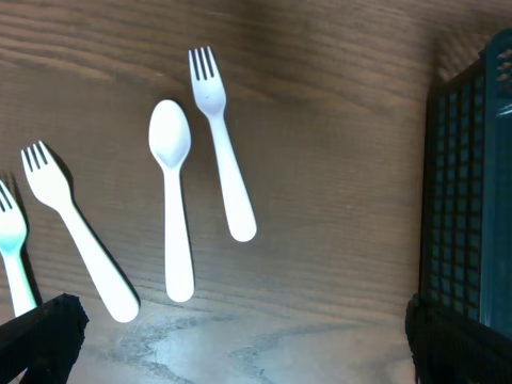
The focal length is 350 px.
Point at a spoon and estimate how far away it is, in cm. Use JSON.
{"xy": [169, 126], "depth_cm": 27.8}
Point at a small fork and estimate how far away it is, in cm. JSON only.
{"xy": [48, 181], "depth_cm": 27.0}
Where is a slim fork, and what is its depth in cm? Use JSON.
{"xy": [207, 81], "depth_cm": 28.6}
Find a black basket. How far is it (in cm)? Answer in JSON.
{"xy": [508, 139], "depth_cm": 30.5}
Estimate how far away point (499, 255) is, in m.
0.30
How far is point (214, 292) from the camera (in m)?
0.28
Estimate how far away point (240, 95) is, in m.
0.29
